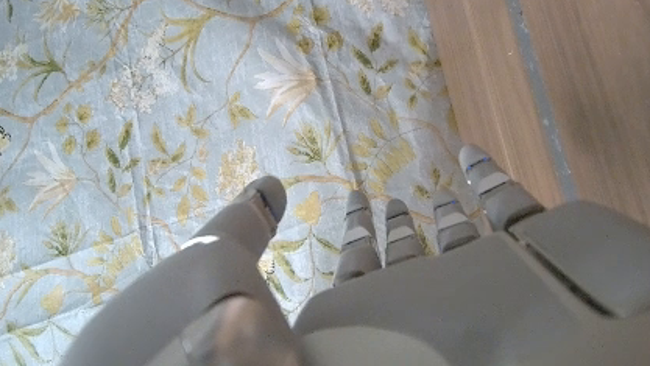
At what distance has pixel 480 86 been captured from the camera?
0.34 metres

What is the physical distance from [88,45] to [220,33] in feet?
0.87

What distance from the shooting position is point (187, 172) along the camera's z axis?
0.57 meters

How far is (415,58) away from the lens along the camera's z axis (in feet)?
1.64

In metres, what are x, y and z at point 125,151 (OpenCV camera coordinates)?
(-0.331, -0.049, 0.604)

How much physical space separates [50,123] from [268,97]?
1.361 ft

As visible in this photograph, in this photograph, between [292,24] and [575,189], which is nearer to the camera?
[575,189]

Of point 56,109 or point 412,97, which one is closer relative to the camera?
point 412,97

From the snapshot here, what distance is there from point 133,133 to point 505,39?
577 millimetres

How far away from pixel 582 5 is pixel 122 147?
25.37 inches

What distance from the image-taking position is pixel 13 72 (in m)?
0.68

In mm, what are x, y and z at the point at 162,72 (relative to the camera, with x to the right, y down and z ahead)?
(-271, -173, 600)

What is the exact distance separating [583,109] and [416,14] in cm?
37.7

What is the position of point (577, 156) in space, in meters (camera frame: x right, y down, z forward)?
(0.157, -0.015, 0.203)

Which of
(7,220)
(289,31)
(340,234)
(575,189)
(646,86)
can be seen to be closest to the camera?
(646,86)

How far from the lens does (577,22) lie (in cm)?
17.6

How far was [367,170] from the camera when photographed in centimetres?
48.6

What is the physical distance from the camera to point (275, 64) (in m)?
0.54

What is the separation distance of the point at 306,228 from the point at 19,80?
615 millimetres

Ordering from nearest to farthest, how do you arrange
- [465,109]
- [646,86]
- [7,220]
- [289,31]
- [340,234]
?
[646,86] → [465,109] → [340,234] → [289,31] → [7,220]

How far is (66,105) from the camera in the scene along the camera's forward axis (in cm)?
64.5

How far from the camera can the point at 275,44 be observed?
0.55 metres
